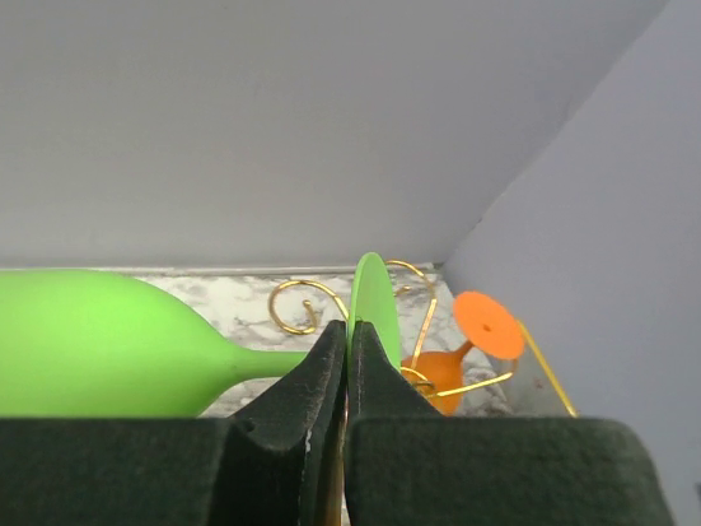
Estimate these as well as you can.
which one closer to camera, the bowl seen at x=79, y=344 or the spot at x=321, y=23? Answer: the bowl seen at x=79, y=344
